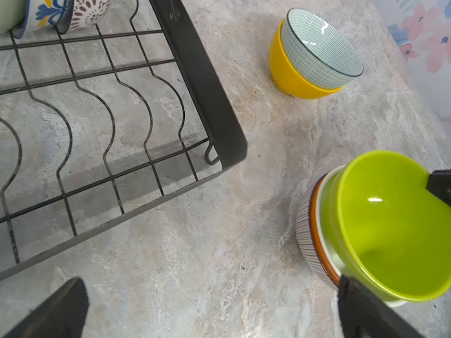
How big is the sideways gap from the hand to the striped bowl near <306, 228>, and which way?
82mm right
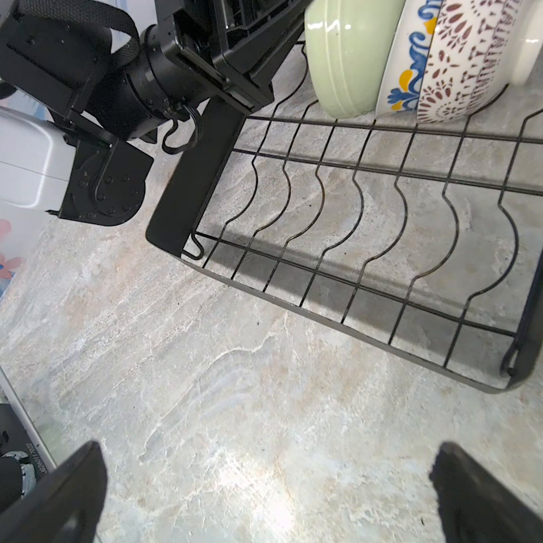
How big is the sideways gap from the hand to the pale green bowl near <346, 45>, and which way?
45mm right
